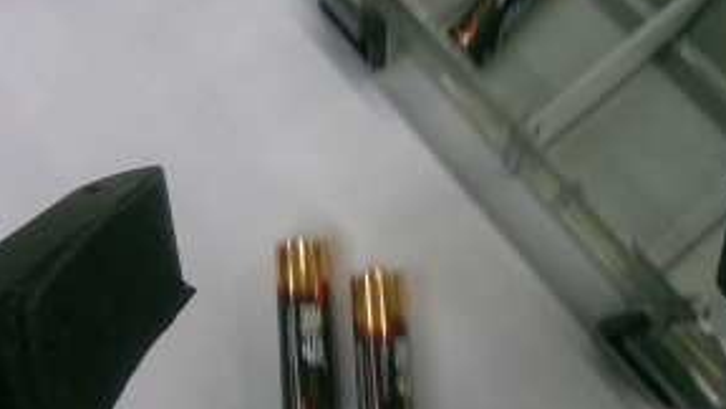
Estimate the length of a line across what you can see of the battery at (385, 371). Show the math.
Real span ≈ 1.3 cm
Opposite edges: (355, 373), (408, 370)
Span in pixels = √((408 − 355)² + (373 − 370)²) = 53 px
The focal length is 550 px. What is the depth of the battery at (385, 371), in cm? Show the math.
Distance = focal length × real span ÷ span in pixels = 550 × 1.3 ÷ 53 = 13.5 cm
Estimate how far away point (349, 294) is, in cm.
15.1
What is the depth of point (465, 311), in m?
0.149
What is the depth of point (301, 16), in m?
0.169
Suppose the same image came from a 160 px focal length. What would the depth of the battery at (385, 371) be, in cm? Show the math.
Distance = focal length × real span ÷ span in pixels = 160 × 1.3 ÷ 53 = 3.9 cm
